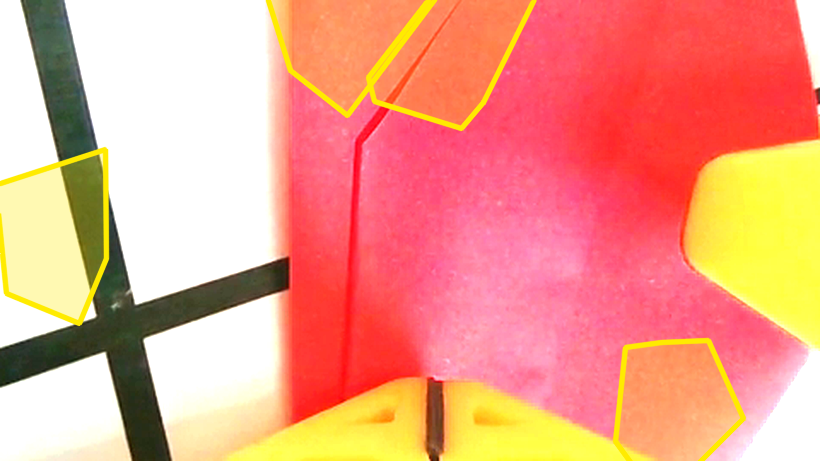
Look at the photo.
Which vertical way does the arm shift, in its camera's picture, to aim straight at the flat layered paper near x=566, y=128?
Looks like up.

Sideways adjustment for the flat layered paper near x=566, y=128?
About 0.019 m right.

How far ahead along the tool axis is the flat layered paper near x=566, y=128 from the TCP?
Still 0.024 m.

